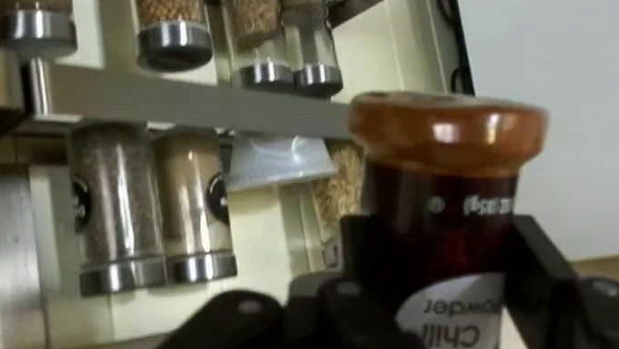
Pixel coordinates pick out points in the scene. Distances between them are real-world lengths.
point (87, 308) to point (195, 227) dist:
7.5 centimetres.
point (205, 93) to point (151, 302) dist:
13.4 centimetres.
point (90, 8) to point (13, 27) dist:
10.4 centimetres.
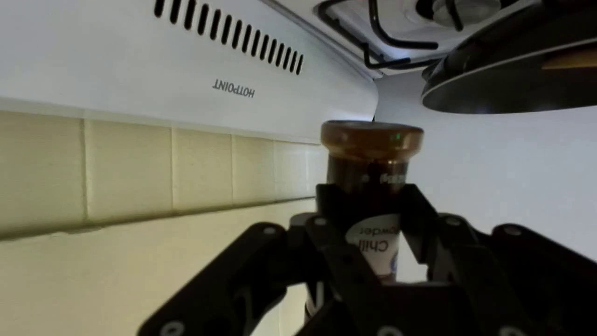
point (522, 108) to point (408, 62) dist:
14.0 centimetres.
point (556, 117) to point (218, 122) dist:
44.6 centimetres.
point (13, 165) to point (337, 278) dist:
25.1 centimetres.
